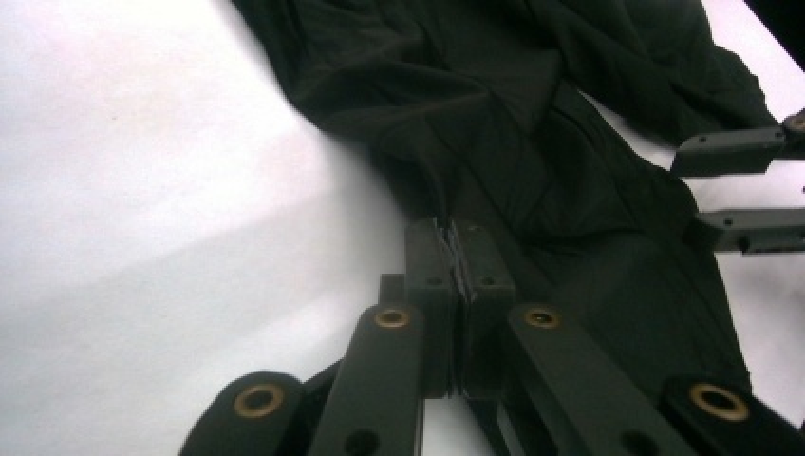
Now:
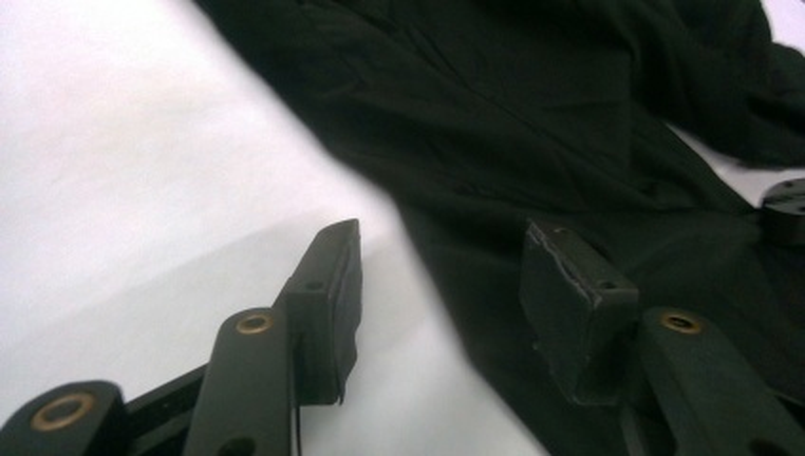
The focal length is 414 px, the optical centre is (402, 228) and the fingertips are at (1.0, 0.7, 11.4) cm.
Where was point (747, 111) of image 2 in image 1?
[681, 103]
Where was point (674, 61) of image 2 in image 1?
[613, 62]
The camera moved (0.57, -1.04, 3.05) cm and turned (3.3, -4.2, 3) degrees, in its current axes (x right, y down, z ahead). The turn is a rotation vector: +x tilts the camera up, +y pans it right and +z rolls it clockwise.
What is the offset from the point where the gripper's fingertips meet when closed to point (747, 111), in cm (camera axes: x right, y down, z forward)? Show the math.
In image 1: (681, 103)
Lens distortion: small
Corrected for the turn = (681, 103) rotated by (-3.3, 4.2, -3) degrees = (715, 107)
Parallax in x = 715 − 747 = -32 px
Pixels from centre = 715 − 402 = 313 px
Depth = (focal length × move right − pixels from centre × move ahead) ÷ parallax = (414 × 0.57 − 313 × 3.05) ÷ (-32) = (235.98 − 954.65) ÷ (-32) = -718.67 ÷ (-32) = 22.5 cm
Right of the camera ≈ 19.0 cm
Down from the camera ≈ -6.4 cm
Offset = (right, down, depth) − fingertips = (19.0, -6.4, 22.5) − (1.0, 0.7, 11.4) = (18.0, -7.1, 11.1) cm
Between the fingers? no
